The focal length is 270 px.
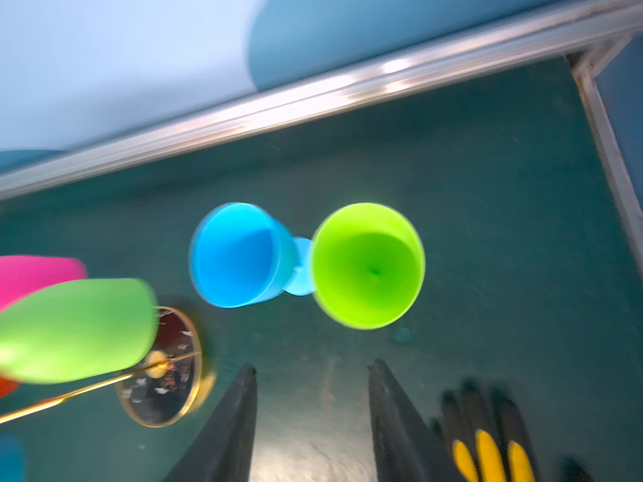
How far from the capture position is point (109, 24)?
263 millimetres

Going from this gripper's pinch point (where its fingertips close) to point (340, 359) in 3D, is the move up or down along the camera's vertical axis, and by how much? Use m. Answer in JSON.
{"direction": "down", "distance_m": 0.096}

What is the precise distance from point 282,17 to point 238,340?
391 millimetres

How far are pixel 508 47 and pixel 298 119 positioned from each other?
0.243m

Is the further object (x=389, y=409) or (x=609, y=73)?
(x=609, y=73)

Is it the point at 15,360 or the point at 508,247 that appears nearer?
the point at 15,360

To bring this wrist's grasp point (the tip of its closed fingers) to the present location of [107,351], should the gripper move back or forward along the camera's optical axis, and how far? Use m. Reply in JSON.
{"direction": "forward", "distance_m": 0.132}

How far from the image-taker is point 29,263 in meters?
0.261

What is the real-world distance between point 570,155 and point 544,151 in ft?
0.081

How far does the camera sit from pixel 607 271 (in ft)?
0.979

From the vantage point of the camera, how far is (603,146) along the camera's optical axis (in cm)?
31.2

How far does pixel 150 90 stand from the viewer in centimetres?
36.1

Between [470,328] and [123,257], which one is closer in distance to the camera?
[470,328]

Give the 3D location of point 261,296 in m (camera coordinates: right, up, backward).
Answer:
(-0.051, -0.043, -0.228)

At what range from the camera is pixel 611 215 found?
0.993 feet

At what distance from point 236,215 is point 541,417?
1.179 ft

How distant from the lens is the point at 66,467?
451 millimetres

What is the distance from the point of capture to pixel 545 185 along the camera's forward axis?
321 millimetres

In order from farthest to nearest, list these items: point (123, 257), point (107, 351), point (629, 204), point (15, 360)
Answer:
point (123, 257) > point (629, 204) > point (107, 351) > point (15, 360)

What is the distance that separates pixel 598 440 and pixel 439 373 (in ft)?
0.457

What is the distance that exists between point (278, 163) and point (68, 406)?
537mm

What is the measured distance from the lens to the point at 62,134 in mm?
435

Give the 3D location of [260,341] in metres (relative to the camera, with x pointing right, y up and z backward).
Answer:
(-0.087, -0.131, -0.388)

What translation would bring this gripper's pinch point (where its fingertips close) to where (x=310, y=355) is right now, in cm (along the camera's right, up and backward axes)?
(-1.0, -9.6, -27.1)

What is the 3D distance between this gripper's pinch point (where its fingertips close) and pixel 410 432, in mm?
40

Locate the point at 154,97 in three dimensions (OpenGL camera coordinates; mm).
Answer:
(-248, 199, -374)

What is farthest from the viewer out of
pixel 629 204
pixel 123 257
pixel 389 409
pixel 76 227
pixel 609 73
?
pixel 76 227
